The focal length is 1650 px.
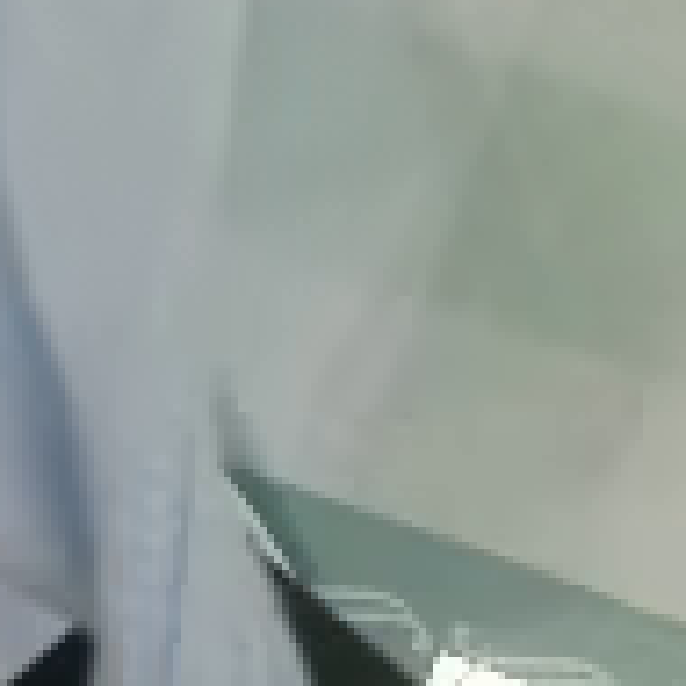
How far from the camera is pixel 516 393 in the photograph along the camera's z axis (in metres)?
0.282

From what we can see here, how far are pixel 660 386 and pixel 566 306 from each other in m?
0.021

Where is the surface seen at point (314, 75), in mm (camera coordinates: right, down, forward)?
(-5, -42, 258)

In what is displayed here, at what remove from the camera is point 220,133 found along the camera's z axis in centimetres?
26.1

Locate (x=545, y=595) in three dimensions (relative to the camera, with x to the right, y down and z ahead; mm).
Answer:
(36, 45, 301)

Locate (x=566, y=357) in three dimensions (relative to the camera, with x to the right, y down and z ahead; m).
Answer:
(0.037, 0.002, 0.278)

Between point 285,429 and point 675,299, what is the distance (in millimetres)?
69

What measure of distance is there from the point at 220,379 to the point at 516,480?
0.176ft

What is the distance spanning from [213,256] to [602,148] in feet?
0.212

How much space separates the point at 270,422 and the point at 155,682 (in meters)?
0.134

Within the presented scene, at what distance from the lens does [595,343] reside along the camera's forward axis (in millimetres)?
276

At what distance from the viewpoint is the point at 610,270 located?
270 millimetres

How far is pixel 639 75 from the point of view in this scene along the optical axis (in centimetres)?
25.5

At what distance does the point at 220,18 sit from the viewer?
251 mm

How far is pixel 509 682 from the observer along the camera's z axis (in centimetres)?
31.1

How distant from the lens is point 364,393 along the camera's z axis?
0.284m

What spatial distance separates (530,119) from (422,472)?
6.7 centimetres

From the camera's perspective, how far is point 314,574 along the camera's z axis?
0.994 feet
